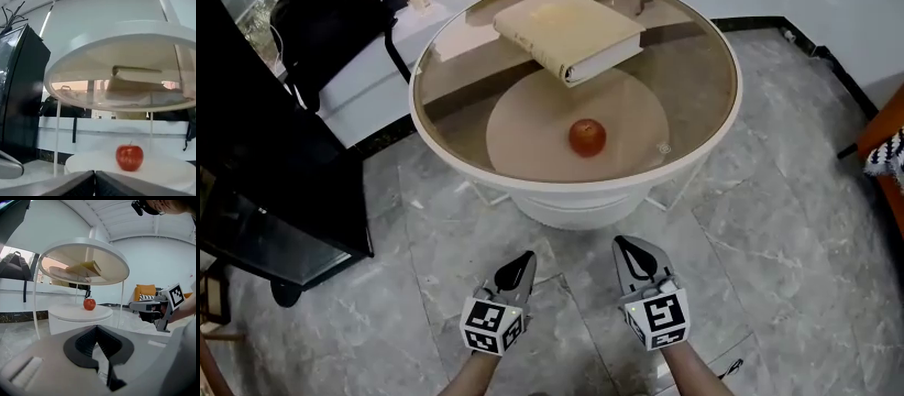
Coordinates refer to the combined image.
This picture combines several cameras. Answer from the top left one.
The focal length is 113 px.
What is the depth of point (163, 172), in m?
0.271
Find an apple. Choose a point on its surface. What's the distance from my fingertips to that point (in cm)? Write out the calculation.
Where the fingertips would meet: at (89, 167), depth ≈ 10.7 cm
Apple: at (130, 157), depth ≈ 28.1 cm
Ahead = object depth - fingertip depth = 28.1 - 10.7 = 17.4 cm
Right of the fingertips ≈ 9.6 cm
Down from the fingertips ≈ 6.1 cm
Straight-line distance = sqrt(ahead^2 + right^2 + down^2) = sqrt(17.4^2 + 9.6^2 + 6.1^2) = 20.8 cm
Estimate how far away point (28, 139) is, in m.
0.839
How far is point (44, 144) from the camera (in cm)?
94.0
